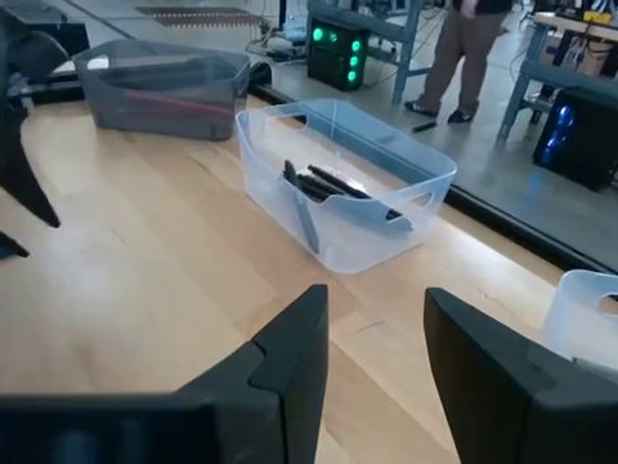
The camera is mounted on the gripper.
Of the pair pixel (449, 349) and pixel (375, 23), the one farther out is pixel (375, 23).
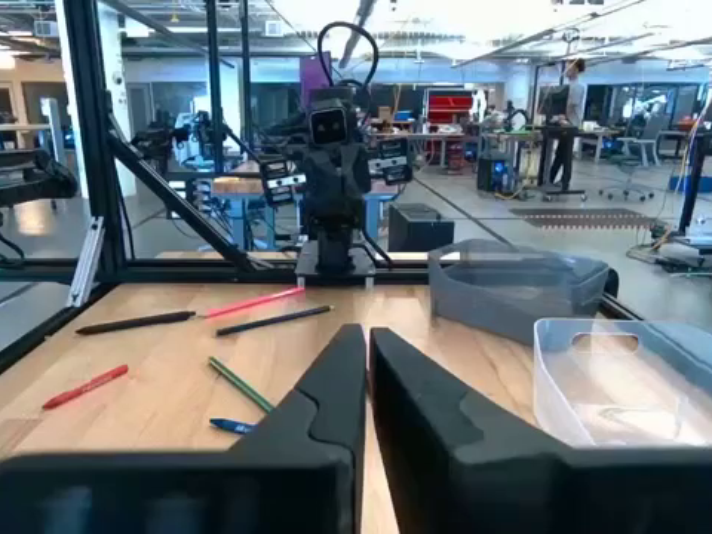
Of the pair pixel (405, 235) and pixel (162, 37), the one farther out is pixel (162, 37).
